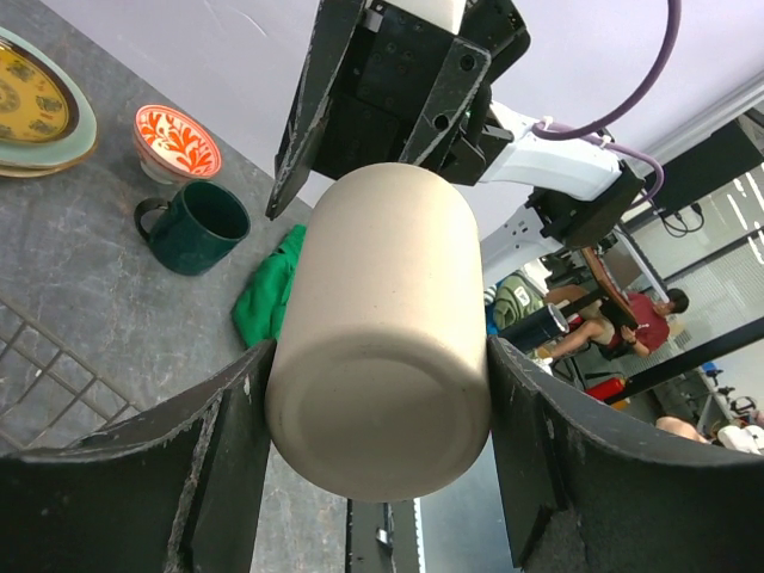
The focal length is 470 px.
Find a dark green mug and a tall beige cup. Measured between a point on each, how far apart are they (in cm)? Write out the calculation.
Dark green mug: at (179, 232), depth ≈ 51.5 cm
Tall beige cup: at (377, 400), depth ≈ 11.6 cm
Gap in the image plane ≈ 24.5 cm
Depth gap = 51.5 - 11.6 = 39.9 cm
Distance = sqrt(gap in the image plane^2 + depth gap^2) = sqrt(24.5^2 + 39.9^2) = 46.8 cm
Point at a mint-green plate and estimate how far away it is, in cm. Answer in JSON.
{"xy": [65, 152], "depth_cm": 48.6}
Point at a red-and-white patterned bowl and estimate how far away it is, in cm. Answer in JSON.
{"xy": [179, 152], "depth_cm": 64.3}
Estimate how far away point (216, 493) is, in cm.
8.8
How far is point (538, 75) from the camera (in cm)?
78.6
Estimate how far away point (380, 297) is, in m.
0.12
